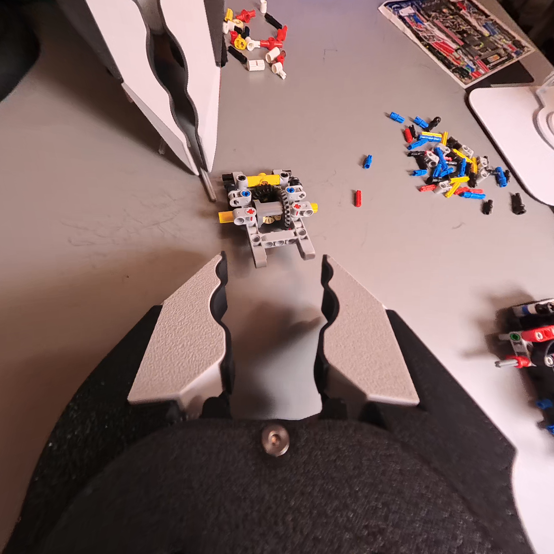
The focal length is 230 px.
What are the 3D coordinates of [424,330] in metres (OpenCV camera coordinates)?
(0.112, 0.041, 0.176)

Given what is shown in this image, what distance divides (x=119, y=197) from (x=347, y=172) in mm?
189

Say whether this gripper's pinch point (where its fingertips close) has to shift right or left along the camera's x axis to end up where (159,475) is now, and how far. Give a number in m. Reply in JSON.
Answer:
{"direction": "left", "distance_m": 0.022}

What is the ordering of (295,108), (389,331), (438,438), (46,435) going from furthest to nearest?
(295,108) > (46,435) > (389,331) > (438,438)

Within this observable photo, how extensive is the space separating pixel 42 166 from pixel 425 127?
34.7cm

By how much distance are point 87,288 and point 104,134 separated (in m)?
0.127

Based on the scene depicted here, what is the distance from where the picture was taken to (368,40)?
11.27 inches

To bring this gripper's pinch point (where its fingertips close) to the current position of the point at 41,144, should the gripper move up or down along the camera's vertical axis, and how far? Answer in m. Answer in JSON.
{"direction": "up", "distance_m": 0.084}

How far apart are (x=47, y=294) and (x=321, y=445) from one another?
7.03 inches

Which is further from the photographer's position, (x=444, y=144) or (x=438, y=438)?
(x=444, y=144)

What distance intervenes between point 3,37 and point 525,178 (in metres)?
0.482

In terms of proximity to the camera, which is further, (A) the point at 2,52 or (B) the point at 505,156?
(B) the point at 505,156

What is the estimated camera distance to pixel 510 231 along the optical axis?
22.3 centimetres

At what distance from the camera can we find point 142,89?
145 millimetres

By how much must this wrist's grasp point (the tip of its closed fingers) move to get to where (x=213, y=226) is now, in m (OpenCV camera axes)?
(-0.048, -0.024, 0.022)

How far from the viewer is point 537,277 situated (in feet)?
0.690

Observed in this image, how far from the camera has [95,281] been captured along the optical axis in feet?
0.490

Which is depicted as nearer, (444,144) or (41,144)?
(41,144)

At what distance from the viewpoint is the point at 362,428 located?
51 millimetres

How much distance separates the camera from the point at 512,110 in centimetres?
28.2

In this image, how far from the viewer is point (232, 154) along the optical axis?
0.199 meters

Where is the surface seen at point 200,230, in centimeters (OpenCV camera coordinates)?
(-5.7, -3.5, 17.2)

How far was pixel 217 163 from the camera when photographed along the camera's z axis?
19.3cm

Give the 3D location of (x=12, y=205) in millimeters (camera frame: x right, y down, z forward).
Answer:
(-176, -47, 155)

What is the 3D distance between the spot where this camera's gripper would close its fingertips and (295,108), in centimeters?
17.0

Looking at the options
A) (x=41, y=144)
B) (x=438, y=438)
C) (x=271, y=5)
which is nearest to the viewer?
(x=438, y=438)

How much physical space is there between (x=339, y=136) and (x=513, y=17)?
2.015 metres
